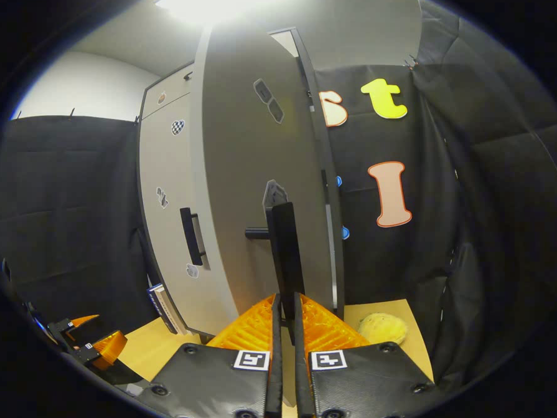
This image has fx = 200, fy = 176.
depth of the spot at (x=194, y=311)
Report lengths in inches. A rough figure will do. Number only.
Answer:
19
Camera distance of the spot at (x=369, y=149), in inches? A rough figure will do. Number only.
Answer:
30
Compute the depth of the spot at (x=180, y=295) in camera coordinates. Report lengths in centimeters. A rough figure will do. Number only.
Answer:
49
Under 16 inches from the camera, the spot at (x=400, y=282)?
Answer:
no
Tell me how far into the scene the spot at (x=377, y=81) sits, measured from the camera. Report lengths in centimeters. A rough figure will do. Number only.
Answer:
70
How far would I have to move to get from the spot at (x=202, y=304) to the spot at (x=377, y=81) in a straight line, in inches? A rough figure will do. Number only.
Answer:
48
